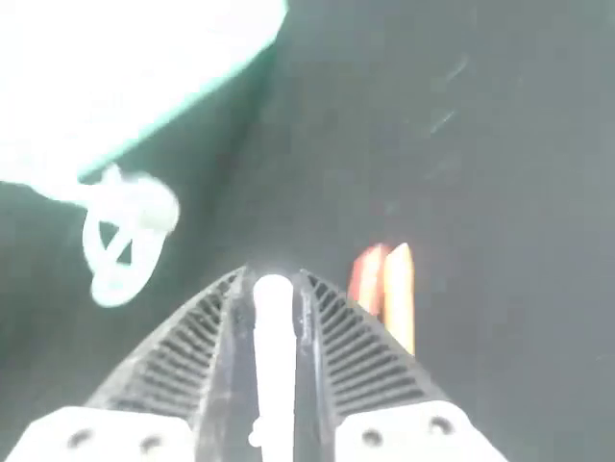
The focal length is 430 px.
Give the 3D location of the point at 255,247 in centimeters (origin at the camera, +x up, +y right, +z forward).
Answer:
(-0.9, -3.3, 24.7)

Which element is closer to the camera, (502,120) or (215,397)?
(215,397)

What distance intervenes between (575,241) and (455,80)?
14.3 centimetres

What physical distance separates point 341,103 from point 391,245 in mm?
94

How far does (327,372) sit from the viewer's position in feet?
0.31

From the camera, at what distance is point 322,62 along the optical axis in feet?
0.88

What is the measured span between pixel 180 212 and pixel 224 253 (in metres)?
0.03

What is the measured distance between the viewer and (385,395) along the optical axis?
3.44 inches

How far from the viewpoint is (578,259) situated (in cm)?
31.0

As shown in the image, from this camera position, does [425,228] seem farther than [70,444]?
Yes

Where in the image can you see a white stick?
[272,356]

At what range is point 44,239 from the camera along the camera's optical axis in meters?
0.22

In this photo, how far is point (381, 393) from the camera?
8.8cm

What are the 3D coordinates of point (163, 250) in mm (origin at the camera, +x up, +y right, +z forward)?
(-10, -80, 233)

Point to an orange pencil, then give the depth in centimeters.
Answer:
[399, 294], 26.1 centimeters

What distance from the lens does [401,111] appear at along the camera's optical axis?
28.2cm

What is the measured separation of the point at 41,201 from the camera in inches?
8.59

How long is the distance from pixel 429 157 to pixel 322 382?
22.3 centimetres
